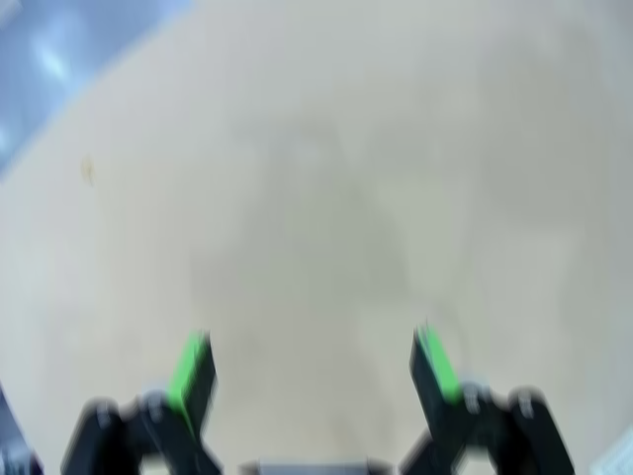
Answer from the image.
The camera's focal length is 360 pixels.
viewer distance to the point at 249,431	25 cm.
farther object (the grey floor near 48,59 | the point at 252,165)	The grey floor near 48,59.
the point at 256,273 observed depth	26 cm.
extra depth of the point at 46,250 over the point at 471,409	20 cm.
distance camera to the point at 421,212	25 cm.
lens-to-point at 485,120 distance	26 cm.
